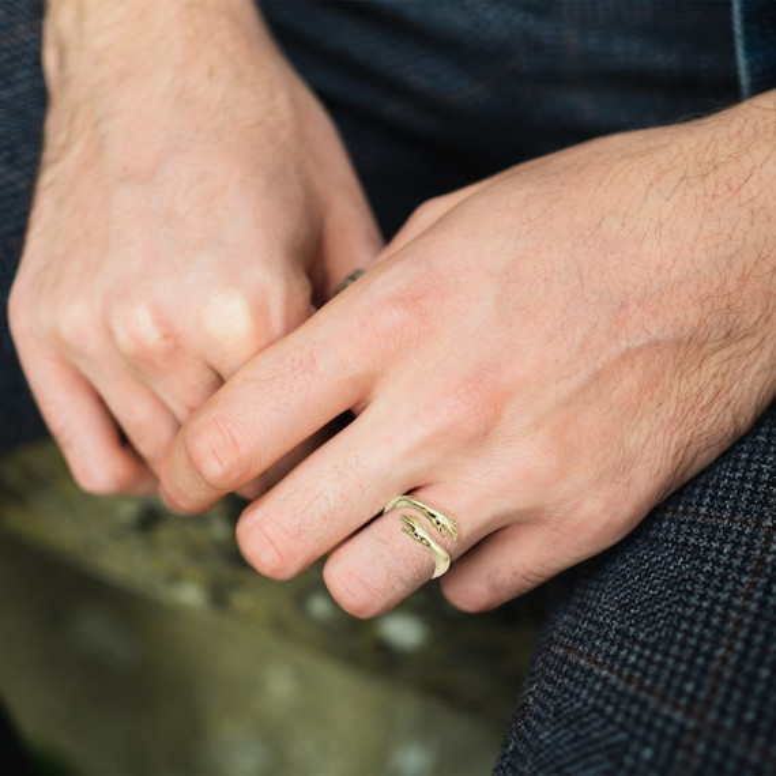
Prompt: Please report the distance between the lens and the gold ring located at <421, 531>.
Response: 26.4 cm

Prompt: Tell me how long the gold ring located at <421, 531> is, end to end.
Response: 2.1 cm

